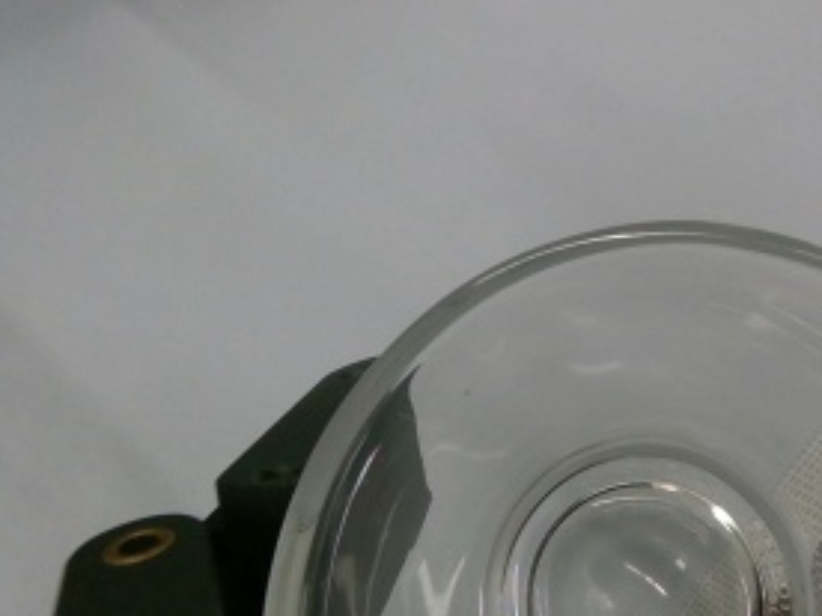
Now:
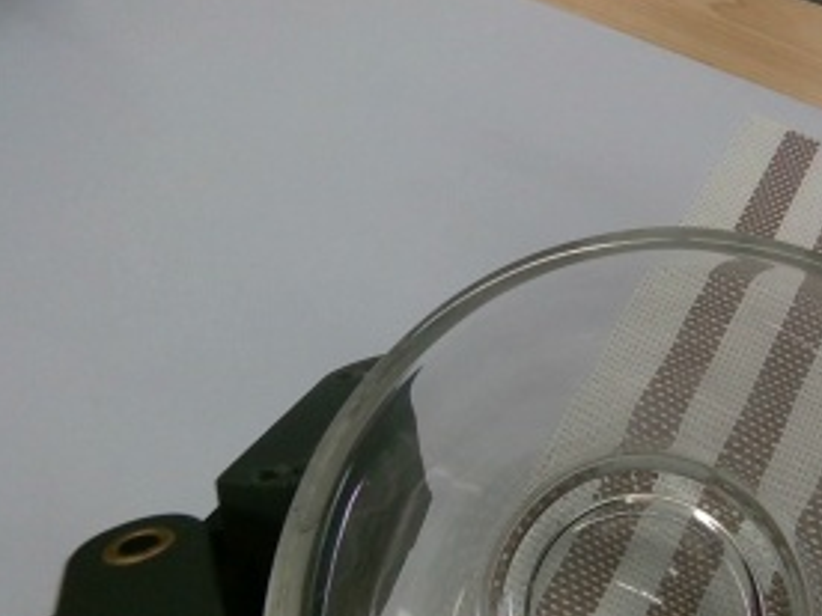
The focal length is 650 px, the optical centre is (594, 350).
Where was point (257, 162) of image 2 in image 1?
[580, 77]
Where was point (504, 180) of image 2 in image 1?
[812, 124]
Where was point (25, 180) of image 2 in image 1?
[380, 70]
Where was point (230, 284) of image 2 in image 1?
[562, 187]
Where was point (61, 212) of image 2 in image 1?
[411, 103]
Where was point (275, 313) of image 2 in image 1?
[603, 219]
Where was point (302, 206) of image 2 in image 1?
[623, 124]
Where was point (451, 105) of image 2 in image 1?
[758, 45]
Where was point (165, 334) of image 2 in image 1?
[507, 224]
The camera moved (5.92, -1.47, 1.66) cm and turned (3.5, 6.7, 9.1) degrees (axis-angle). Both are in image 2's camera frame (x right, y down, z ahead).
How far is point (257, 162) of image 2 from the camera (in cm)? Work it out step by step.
Match in image 1: (580, 77)
Lens distortion: small
Without the rotation = (580, 77) rotated by (-3.5, -6.7, -9.1) degrees = (465, 131)
Shift in x = 465 - 257 = 208 px
Pixels from centre = 465 - 594 = -129 px
Depth = (focal length · move right - pixels from centre · move ahead) / shift = (650 · 5.92 - (-129) · 1.66) / 208 = (3848 - (-214.14)) / 208 = 4062.14 / 208 = 19.5 cm
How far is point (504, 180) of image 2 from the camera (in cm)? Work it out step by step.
Match in image 1: (812, 124)
Lens distortion: small
Without the rotation = (812, 124) rotated by (-3.5, -6.7, -9.1) degrees = (694, 149)
Shift in x = 694 - 504 = 190 px
Pixels from centre = 694 - 594 = 100 px
Depth = (focal length · move right - pixels from centre · move ahead) / shift = (650 · 5.92 - 100 · 1.66) / 190 = (3848 - 166) / 190 = 3682 / 190 = 19.4 cm
